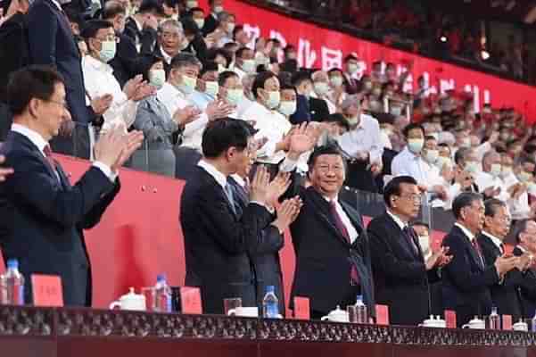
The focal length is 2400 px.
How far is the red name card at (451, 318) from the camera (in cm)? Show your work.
Edges: (449, 309), (450, 328)
Real size: about 8.3 cm
Size in the image = sqrt((450 - 449)^2 + (328 - 309)^2) = 19 px
Distance = focal length * real size / size in the image = 2400 * 8.3 / 19 = 1048.4 cm
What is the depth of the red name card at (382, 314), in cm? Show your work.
Edges: (381, 304), (382, 325)
Real size: about 7.8 cm
Size in the image = sqrt((382 - 381)^2 + (325 - 304)^2) = 21 px
Distance = focal length * real size / size in the image = 2400 * 7.8 / 21 = 891.4 cm
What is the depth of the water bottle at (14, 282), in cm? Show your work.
Edges: (14, 259), (14, 304)
Real size: about 11.6 cm
Size in the image = 304 - 259 = 45 px
Distance = focal length * real size / size in the image = 2400 * 11.6 / 45 = 618.7 cm
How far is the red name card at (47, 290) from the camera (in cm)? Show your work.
Edges: (32, 290), (62, 291)
Real size: about 7.7 cm
Size in the image = sqrt((62 - 32)^2 + (291 - 290)^2) = 30 px
Distance = focal length * real size / size in the image = 2400 * 7.7 / 30 = 616.0 cm
